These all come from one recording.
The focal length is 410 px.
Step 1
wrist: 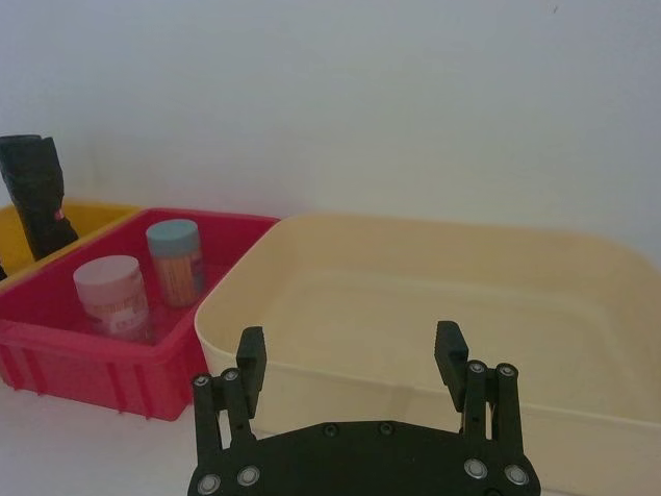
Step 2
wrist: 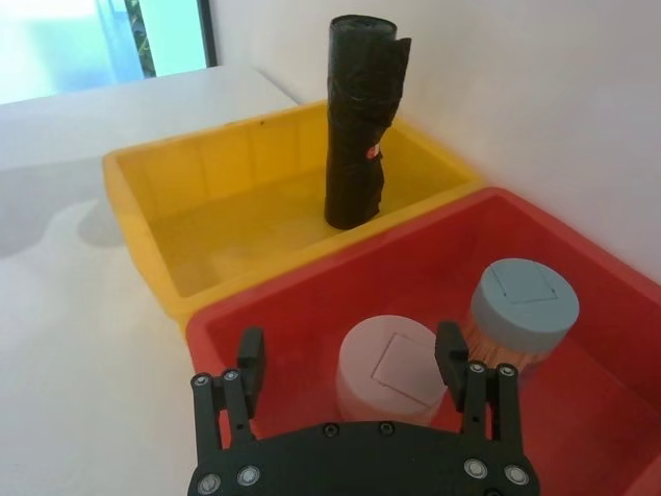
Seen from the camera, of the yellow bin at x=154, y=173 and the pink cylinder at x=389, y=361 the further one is the yellow bin.
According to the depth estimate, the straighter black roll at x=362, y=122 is 29 cm from the camera.
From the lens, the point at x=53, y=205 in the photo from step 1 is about 44 cm away.
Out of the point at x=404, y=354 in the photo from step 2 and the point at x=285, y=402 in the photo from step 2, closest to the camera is the point at x=404, y=354 in the photo from step 2.
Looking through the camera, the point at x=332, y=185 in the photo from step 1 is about 44 cm away.
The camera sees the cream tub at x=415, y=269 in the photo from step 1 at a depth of 43 cm.
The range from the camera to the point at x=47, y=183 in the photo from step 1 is 43 cm.
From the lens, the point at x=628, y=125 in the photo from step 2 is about 22 cm away.
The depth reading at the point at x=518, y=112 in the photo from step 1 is 34 cm.
